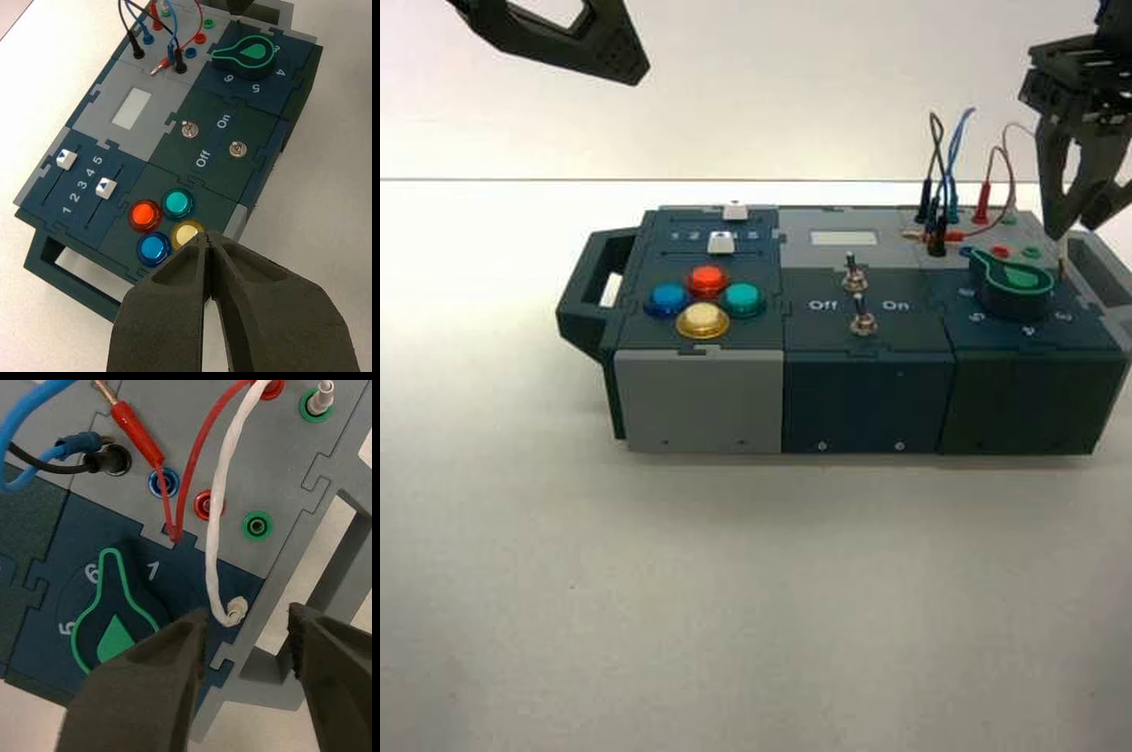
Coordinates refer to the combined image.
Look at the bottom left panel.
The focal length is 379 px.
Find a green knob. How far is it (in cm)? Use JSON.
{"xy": [112, 637], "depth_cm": 16.5}
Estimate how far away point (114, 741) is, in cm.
6.9
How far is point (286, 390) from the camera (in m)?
0.16
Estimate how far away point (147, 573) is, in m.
0.18
